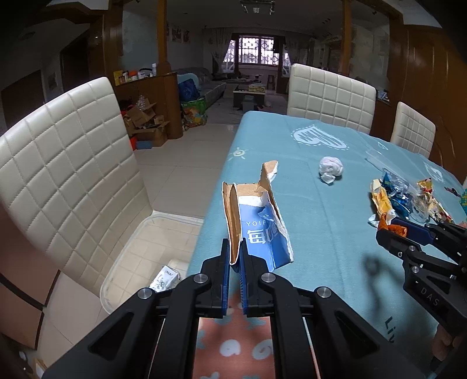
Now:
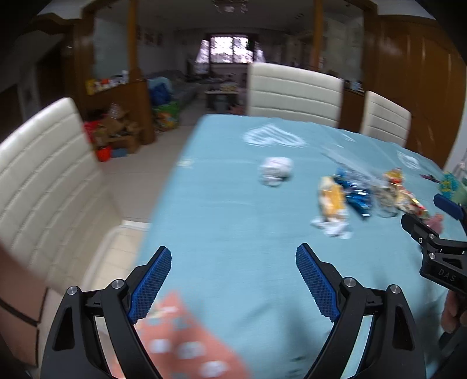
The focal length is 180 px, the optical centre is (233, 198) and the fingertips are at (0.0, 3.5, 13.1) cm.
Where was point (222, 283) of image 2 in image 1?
[298, 274]
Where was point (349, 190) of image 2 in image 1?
[394, 194]
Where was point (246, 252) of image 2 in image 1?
[316, 244]
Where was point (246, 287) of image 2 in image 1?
[320, 278]
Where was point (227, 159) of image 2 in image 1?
[282, 154]
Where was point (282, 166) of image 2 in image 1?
[337, 165]
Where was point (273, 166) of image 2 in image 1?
[331, 164]
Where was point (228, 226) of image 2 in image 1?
[295, 217]
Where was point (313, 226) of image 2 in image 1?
[369, 224]
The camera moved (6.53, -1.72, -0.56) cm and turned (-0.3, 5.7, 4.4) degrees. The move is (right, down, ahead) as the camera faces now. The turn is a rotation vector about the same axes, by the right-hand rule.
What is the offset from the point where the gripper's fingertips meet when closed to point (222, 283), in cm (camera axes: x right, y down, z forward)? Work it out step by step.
Same point in image 1: (298, 274)
Lens distortion: too large to triangulate
Estimated depth: about 17.3 cm
Right of the camera: about -1.2 cm
Down from the camera: about 8.9 cm
From the fingertips = (right, down, depth) - fingertips = (-1.2, 8.9, 17.3) - (0.0, 3.5, 13.1) = (-1.2, 5.4, 4.2) cm
Between the fingers? no
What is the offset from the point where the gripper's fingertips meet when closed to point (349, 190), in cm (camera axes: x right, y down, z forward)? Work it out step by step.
Same point in image 1: (394, 194)
Lens distortion: too large to triangulate
Estimated depth: about 25.6 cm
Right of the camera: about 19.5 cm
Down from the camera: about -1.3 cm
From the fingertips = (right, down, depth) - fingertips = (19.5, -1.3, 25.6) - (0.0, 3.5, 13.1) = (19.5, -4.8, 12.5) cm
Between the fingers? no
